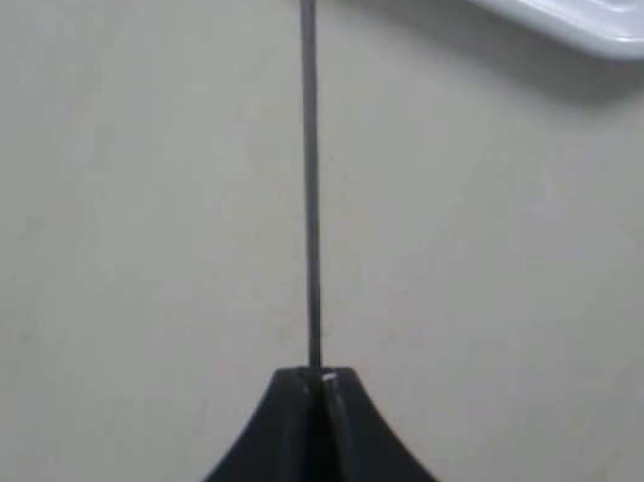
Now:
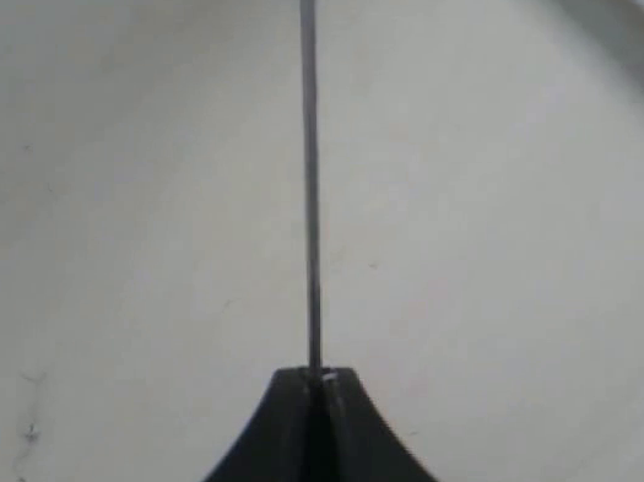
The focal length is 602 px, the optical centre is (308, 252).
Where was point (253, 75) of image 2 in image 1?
[163, 191]
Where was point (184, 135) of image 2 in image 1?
[120, 261]
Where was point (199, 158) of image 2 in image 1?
[139, 278]
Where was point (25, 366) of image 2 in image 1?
out of view
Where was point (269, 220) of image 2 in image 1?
[217, 317]
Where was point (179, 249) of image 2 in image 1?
[147, 364]
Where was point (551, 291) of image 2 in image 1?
[507, 315]
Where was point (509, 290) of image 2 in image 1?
[465, 324]
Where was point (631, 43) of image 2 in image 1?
[512, 52]
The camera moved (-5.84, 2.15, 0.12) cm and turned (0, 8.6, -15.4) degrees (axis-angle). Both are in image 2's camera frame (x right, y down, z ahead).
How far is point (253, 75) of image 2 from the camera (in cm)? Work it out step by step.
Match in image 1: (163, 191)
Lens distortion: small
Corrected for the turn = (163, 191) rotated by (0, -8.6, 15.4) degrees = (87, 138)
Shift in x = 87 - 253 = -166 px
Pixels from centre = 87 - 308 = -221 px
Depth = (focal length · move right - pixels from centre · move ahead) / shift = (602 · (-5.84) - (-221) · 0.12) / (-166) = (-3515.68 - (-26.52)) / (-166) = -3489.16 / (-166) = 21.0 cm
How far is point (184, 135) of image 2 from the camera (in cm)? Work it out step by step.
Match in image 1: (120, 261)
Lens distortion: small
Corrected for the turn = (120, 261) rotated by (0, -8.6, 15.4) degrees = (21, 196)
Shift in x = 21 - 184 = -163 px
Pixels from centre = 21 - 308 = -287 px
Depth = (focal length · move right - pixels from centre · move ahead) / shift = (602 · (-5.84) - (-287) · 0.12) / (-163) = (-3515.68 - (-34.44)) / (-163) = -3481.24 / (-163) = 21.4 cm
